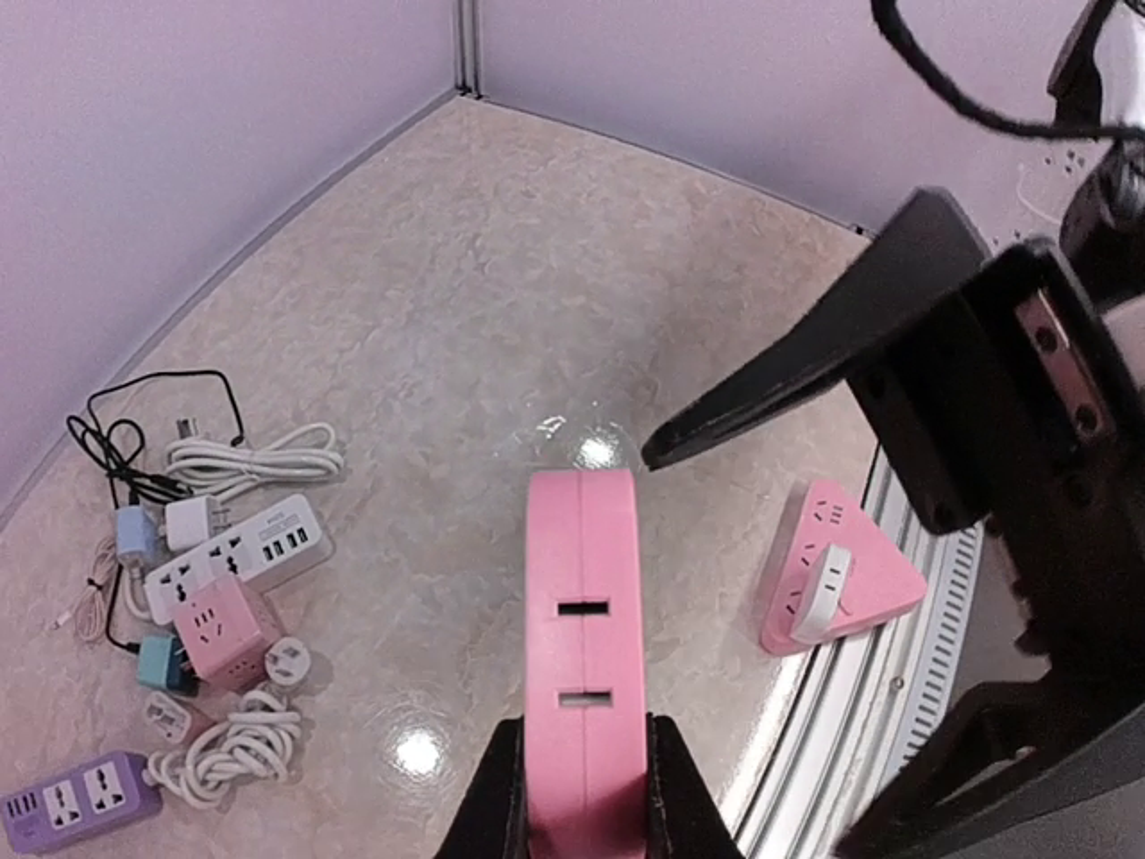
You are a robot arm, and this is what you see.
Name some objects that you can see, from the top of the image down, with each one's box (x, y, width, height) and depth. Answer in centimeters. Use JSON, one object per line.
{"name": "black cable", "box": [66, 369, 179, 286], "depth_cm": 49.4}
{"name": "coiled white cable", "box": [165, 422, 180, 79], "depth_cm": 48.6}
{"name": "pink triangular block", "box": [760, 480, 167, 175], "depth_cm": 43.0}
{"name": "white power strip", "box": [143, 494, 190, 132], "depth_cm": 44.5}
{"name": "white power adapter", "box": [165, 496, 64, 57], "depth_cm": 44.5}
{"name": "coiled white cable", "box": [54, 537, 64, 105], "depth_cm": 41.4}
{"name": "white power adapter", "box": [791, 544, 62, 100], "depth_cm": 37.7}
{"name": "pink cube", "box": [174, 578, 109, 115], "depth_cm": 37.5}
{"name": "teal cube", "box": [136, 635, 63, 61], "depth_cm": 38.4}
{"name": "white power adapter", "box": [265, 637, 48, 54], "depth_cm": 38.6}
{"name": "coiled white cable", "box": [145, 689, 157, 120], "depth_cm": 36.1}
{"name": "white power adapter", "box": [143, 691, 70, 53], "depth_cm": 35.0}

